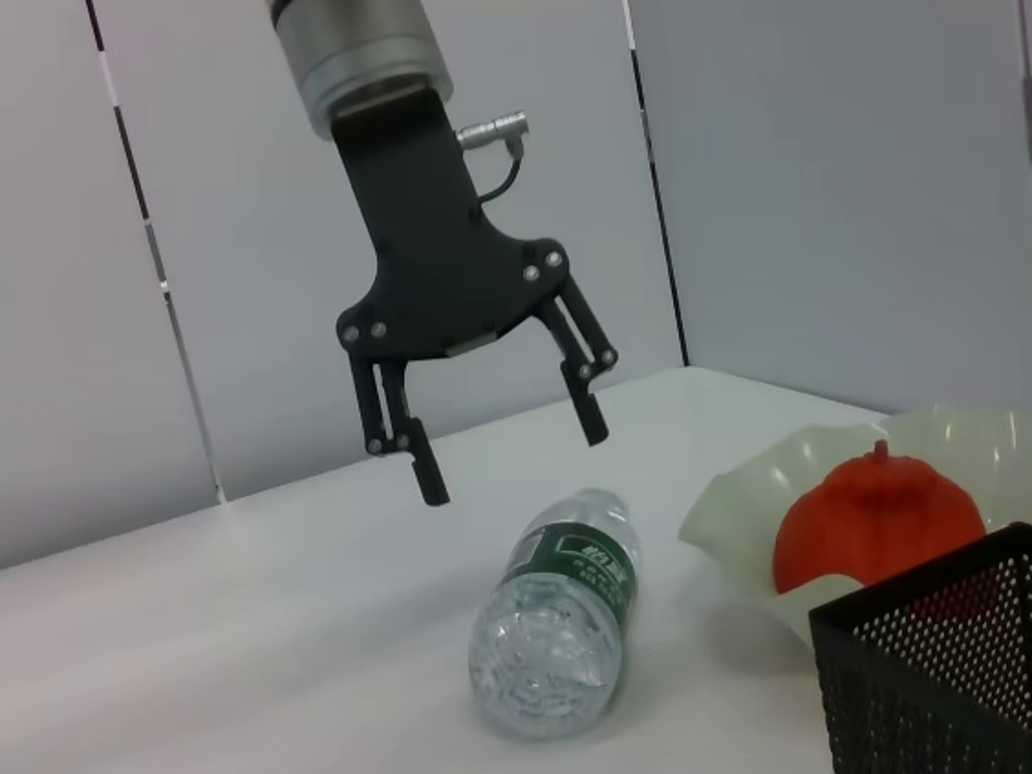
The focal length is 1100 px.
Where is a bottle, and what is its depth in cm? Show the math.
Position in the image: (559, 626)
Opposite edges: (484, 602), (627, 624)
Size in the image = √((627 - 484)² + (624 - 602)²) = 145 px
True size ≈ 5.8 cm
Depth = focal length × true size / size in the image = 1100 × 5.8 / 145 = 44.0 cm
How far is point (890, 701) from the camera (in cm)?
24.8
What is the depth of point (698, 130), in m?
0.878
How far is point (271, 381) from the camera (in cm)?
86.3
